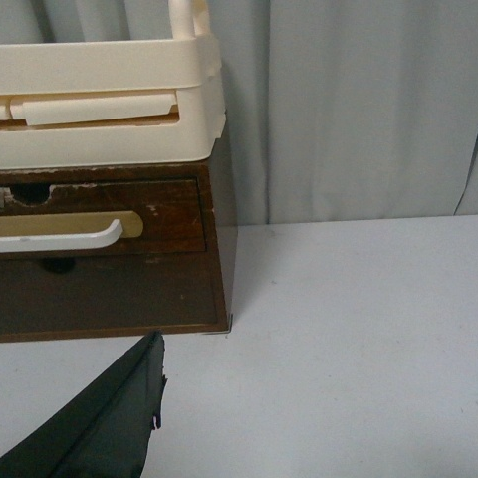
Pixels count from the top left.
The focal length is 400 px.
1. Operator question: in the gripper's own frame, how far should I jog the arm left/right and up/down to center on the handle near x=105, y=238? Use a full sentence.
Aligning the claw with the handle near x=105, y=238 in the gripper's frame takes 6.8 inches to the left and 4.5 inches down.
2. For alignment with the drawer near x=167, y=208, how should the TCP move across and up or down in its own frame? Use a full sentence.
To line the gripper up with the drawer near x=167, y=208 in its own frame, it should move 4.6 inches to the left and 3.8 inches down.
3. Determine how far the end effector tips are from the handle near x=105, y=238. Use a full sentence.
Right now, the handle near x=105, y=238 is 12.8 inches from the gripper tips.
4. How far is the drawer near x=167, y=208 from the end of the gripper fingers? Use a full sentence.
The separation between the fingertips and the drawer near x=167, y=208 measures 12.5 inches.
